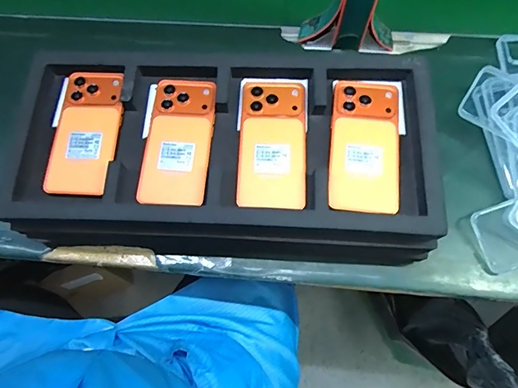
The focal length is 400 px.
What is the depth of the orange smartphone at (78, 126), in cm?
47.0
